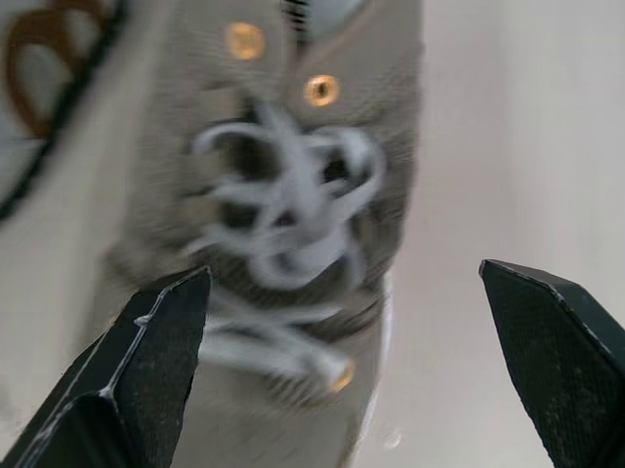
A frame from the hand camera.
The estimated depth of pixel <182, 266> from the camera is 11 cm.
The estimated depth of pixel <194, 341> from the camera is 9 cm.
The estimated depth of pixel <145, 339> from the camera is 7 cm.
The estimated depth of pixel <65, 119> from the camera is 15 cm.
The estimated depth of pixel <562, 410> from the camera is 7 cm.
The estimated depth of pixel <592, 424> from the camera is 6 cm.
